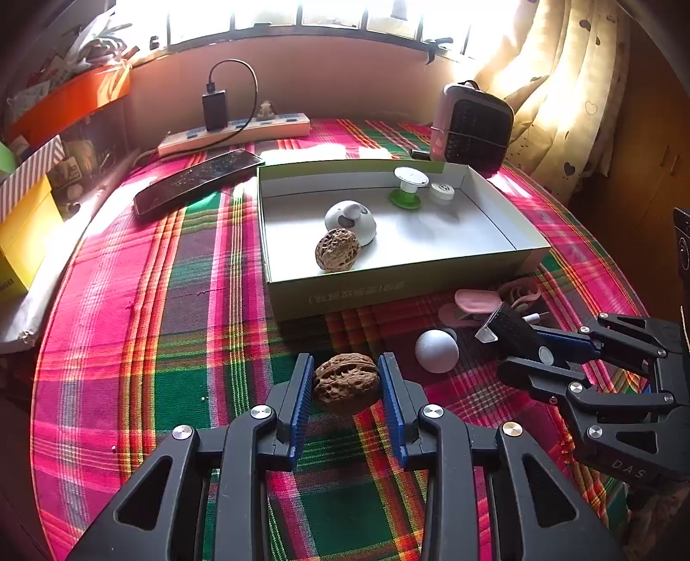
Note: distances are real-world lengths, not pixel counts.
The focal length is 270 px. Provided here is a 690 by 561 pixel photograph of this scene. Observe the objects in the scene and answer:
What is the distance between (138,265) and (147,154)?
1.012 feet

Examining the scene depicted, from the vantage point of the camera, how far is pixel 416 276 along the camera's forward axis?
157 mm

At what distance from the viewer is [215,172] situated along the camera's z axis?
10.00 inches

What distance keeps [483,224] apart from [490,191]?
3.9 cm

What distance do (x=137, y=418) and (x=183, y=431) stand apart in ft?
0.285

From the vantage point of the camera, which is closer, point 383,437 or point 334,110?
point 383,437

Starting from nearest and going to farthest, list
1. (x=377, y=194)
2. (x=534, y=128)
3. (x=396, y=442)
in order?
(x=396, y=442) < (x=377, y=194) < (x=534, y=128)

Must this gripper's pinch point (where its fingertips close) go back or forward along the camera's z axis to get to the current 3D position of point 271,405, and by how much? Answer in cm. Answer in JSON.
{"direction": "back", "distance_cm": 4.8}

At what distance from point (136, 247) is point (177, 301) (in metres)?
0.094

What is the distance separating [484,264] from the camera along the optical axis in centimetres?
17.2

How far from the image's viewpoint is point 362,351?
0.151 metres

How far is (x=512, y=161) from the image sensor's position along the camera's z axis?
63.1cm

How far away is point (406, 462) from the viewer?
64mm

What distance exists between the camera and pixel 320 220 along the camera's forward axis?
220mm

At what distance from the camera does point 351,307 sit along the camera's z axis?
164mm

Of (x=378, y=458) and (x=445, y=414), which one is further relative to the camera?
(x=378, y=458)

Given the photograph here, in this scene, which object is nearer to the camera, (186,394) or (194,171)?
(186,394)

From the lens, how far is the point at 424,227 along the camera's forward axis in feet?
0.755

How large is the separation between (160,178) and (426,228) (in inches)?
13.52

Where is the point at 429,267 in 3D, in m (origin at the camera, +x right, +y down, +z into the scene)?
(0.051, -0.016, 0.154)

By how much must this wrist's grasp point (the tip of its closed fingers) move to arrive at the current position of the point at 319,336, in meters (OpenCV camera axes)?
(-0.015, -0.009, 0.024)

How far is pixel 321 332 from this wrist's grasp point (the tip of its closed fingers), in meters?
0.031

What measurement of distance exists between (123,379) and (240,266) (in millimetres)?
118

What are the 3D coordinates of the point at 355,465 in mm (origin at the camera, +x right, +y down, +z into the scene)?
(5, 84, 110)

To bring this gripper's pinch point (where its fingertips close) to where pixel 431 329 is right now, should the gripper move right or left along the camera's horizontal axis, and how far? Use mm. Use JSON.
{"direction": "right", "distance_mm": 56}

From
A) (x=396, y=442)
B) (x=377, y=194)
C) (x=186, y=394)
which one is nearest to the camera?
(x=396, y=442)

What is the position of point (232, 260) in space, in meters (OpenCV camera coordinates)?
(-0.085, -0.025, 0.187)
